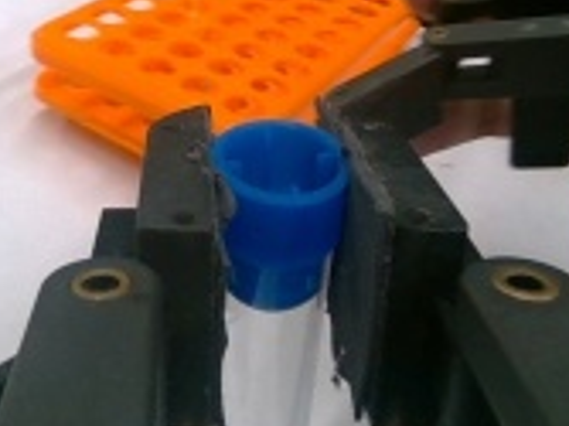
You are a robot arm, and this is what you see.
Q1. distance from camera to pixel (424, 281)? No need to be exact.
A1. 82 millimeters

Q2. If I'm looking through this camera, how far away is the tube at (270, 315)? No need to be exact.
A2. 102 millimeters

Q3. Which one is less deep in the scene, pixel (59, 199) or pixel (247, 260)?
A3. pixel (247, 260)

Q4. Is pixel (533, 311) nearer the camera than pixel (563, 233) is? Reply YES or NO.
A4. YES

